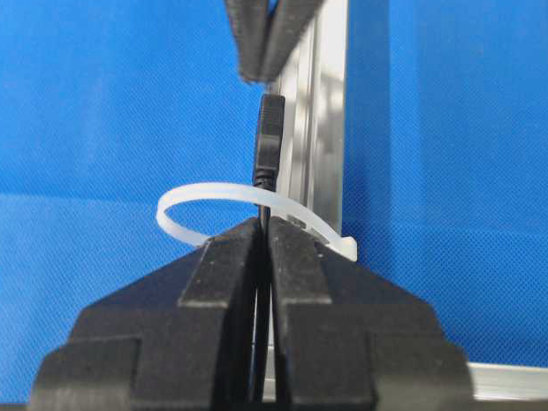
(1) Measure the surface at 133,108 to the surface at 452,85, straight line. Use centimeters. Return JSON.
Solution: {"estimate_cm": 14.2}
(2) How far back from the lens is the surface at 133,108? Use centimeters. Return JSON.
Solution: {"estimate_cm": 25.3}
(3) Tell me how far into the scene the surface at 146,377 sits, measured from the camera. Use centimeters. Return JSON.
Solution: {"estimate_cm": 6.5}
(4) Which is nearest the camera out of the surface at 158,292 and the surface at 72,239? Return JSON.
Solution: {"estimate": "surface at 158,292"}
